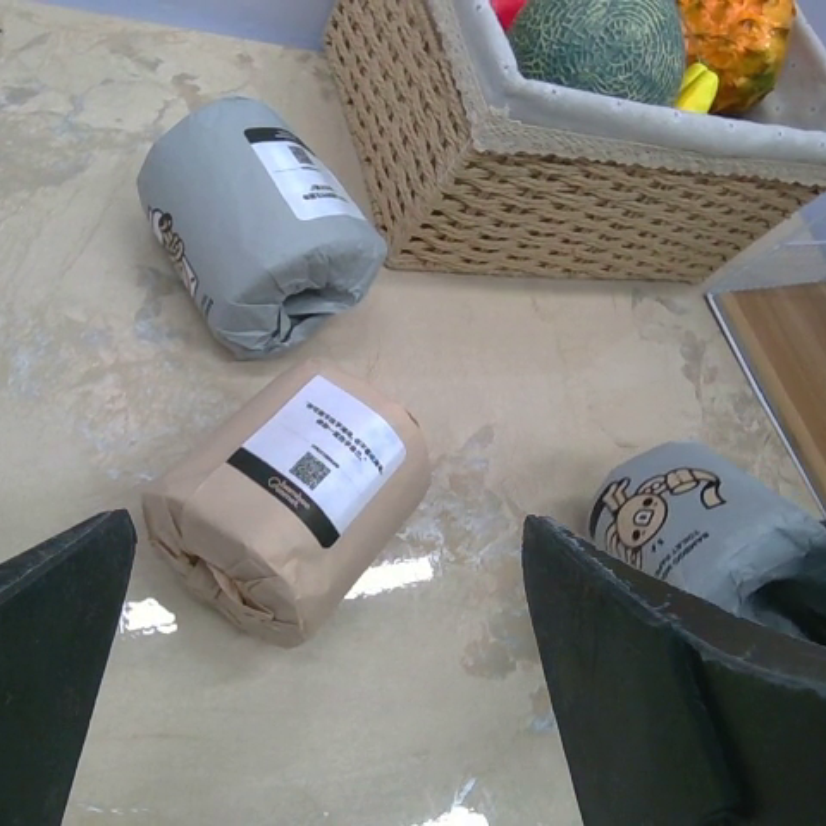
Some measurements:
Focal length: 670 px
If you stood in front of the camera facing into its lens, which hand would be on the side of the green fruit at x=604, y=47: right or left?
Left
After swapping the positions of the green fruit at x=604, y=47 and the grey paper towel roll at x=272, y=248 in an editor, which side of the grey paper towel roll is the green fruit at x=604, y=47 on, right or left?
Left
Suppose the grey paper towel roll gets bumped leftward in the photo. Does that move it toward the centre?
No
